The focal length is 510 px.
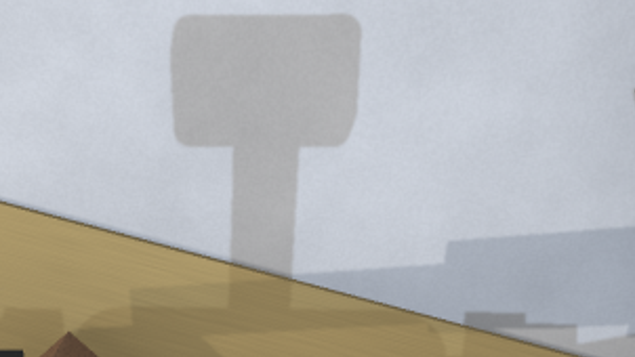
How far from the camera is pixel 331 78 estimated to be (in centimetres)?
11.2

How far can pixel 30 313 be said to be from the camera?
0.376 ft

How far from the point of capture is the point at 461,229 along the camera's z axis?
12.5 cm

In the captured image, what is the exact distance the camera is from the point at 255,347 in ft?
0.409

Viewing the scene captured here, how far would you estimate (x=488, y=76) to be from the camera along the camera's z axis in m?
0.116

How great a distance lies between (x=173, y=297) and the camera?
0.388 feet
